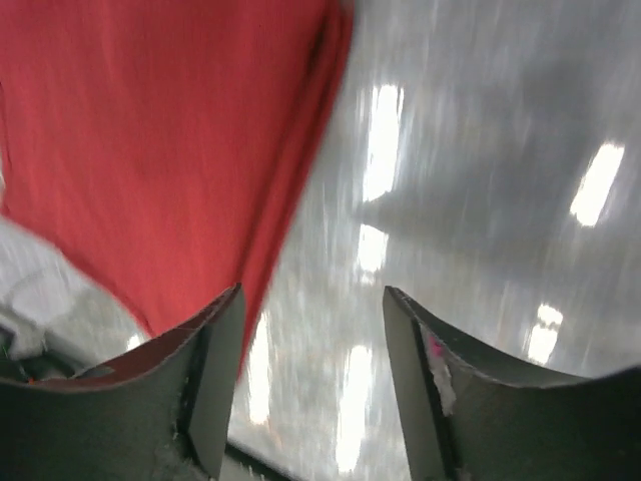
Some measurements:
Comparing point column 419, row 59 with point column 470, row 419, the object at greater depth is point column 419, row 59.
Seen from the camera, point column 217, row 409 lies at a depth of 4.2 inches.
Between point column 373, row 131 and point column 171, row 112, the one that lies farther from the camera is point column 171, row 112.
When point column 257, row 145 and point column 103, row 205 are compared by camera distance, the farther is point column 103, row 205.
